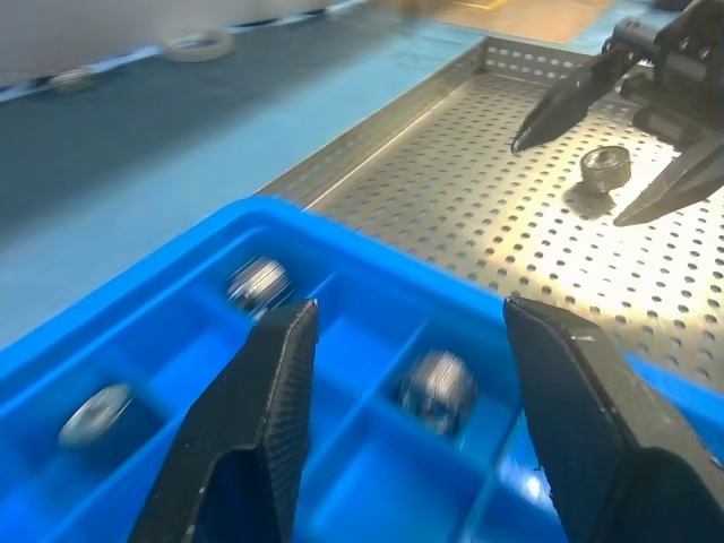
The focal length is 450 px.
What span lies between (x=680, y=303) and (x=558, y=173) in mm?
154

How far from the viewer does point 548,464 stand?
8.0cm

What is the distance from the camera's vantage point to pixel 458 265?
29.9 cm

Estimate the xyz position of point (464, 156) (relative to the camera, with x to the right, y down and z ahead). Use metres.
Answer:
(0.093, -0.106, 0.403)

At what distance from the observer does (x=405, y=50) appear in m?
0.60

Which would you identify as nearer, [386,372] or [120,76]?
[386,372]

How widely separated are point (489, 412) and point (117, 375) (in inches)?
6.77

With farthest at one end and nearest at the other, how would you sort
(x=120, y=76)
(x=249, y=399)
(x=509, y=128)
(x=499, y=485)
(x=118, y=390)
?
1. (x=120, y=76)
2. (x=509, y=128)
3. (x=118, y=390)
4. (x=499, y=485)
5. (x=249, y=399)

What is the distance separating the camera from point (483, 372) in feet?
0.69

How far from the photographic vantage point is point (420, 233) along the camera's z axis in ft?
1.06

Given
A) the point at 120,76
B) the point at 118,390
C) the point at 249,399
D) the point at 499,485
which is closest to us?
the point at 249,399

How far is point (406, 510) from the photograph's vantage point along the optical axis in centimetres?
17.8

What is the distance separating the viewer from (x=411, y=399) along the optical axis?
0.20 metres

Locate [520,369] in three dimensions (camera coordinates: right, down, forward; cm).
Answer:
(3.4, 2.1, 9.5)

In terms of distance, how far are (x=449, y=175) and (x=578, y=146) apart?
0.446ft

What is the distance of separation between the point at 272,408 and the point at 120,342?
0.550 feet

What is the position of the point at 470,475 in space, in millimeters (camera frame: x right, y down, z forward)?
(42, 79, 172)

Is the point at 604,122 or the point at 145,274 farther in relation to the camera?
the point at 604,122

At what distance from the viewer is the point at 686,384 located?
0.17 m

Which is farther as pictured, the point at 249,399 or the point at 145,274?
the point at 145,274

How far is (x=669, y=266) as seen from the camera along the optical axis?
0.966ft

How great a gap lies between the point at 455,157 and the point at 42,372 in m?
0.34
